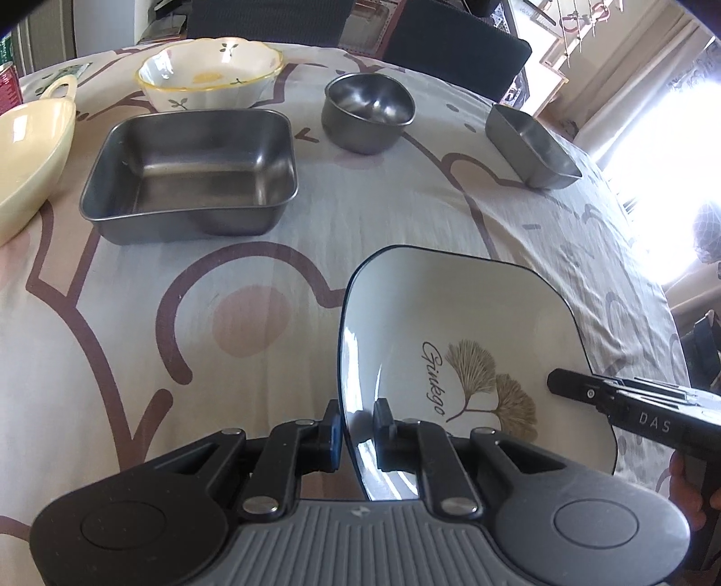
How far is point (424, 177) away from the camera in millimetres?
288

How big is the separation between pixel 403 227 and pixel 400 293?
9.1 cm

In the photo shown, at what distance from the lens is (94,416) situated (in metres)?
0.138

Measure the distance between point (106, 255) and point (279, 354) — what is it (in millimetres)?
137

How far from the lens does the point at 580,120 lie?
6.338 ft

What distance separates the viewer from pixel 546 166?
0.312 metres

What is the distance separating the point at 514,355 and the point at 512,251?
125mm

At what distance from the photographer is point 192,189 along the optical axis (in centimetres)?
20.9

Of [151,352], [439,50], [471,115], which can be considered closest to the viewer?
[151,352]

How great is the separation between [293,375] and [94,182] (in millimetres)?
174

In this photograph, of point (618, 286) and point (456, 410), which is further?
point (618, 286)

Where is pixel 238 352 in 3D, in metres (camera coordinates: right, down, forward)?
(-0.067, 0.013, 0.179)

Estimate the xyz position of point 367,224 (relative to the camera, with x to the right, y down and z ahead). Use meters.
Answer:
(0.006, -0.077, 0.243)

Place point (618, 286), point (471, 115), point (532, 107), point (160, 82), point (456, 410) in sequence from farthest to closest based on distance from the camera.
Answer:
point (532, 107) > point (471, 115) > point (618, 286) > point (160, 82) > point (456, 410)

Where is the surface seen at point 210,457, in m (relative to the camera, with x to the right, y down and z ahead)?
(-0.038, 0.032, 0.075)

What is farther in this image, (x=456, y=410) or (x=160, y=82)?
(x=160, y=82)

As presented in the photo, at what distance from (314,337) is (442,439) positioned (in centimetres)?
12.3

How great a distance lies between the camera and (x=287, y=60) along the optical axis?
1.053 ft

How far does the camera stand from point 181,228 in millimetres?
176

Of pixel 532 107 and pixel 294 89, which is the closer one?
pixel 294 89

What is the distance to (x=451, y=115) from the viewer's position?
368 mm

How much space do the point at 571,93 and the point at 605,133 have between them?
1.647 ft

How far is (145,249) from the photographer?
0.182 m
